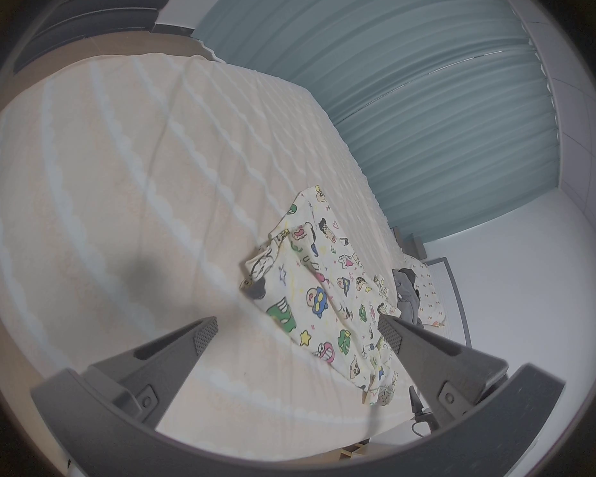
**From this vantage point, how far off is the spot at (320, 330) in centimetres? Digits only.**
23.2

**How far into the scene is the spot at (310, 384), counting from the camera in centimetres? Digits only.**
18.9

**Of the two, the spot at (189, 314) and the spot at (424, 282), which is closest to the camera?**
spot at (189, 314)

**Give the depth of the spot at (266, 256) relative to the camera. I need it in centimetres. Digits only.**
17.6

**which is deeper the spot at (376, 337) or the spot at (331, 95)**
spot at (331, 95)

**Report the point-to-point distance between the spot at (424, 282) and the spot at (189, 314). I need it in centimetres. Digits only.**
174.8

